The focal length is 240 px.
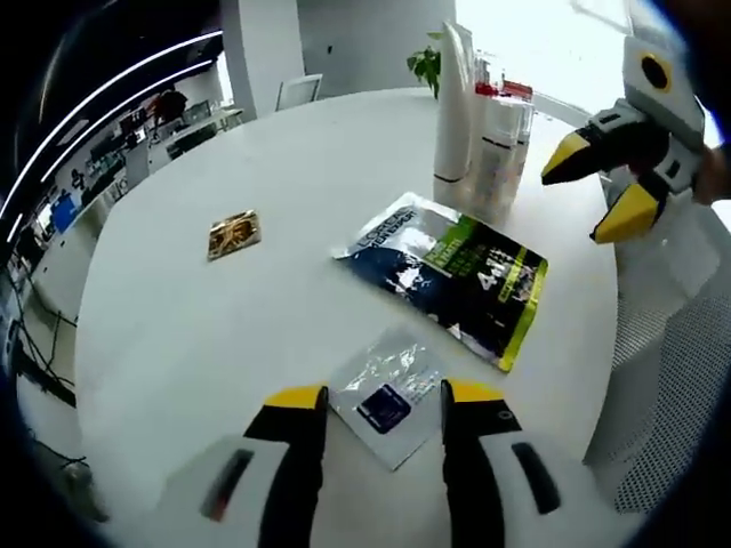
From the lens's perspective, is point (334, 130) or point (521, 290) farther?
point (334, 130)

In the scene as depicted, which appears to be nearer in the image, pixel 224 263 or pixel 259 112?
pixel 224 263

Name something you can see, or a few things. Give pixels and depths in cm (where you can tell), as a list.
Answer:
- round white table [229,343]: 14.6 cm
- clear sachet [386,394]
- tall white tube [455,103]: 15.3 cm
- small gold sachet [233,234]: 22.8 cm

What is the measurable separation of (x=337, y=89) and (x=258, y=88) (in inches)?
46.48

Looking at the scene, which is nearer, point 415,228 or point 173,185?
point 415,228

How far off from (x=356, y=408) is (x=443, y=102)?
0.231 meters

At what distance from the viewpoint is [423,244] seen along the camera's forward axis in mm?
193

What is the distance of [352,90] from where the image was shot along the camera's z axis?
2488 millimetres

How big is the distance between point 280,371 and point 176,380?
3.65 inches

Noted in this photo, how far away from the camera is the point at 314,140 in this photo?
0.416 meters

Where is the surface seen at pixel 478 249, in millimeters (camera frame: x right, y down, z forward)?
(90, -19, 187)

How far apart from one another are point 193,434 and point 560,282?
30.7 centimetres

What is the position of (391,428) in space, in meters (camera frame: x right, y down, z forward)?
(0.011, 0.083, 0.109)

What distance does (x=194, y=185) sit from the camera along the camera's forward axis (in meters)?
0.356

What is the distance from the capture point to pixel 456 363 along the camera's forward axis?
0.131 meters

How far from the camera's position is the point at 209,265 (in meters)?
0.201

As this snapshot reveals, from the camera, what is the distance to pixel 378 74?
2138mm

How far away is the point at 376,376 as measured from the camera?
130 millimetres
